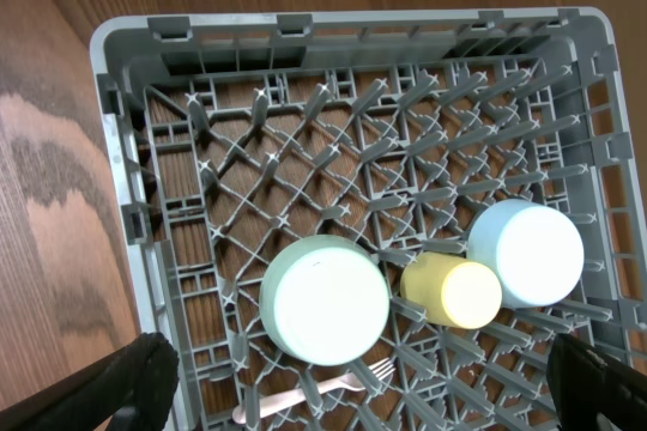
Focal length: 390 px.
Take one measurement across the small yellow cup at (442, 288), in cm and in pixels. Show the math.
Physical size ≈ 9.9 cm
Edge pixels: (402, 282), (501, 299)
Apparent size = √((501 - 402)² + (299 - 282)²) = 100 px
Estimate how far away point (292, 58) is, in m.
0.38
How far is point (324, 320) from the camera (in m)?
0.32
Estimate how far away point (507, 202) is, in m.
0.41
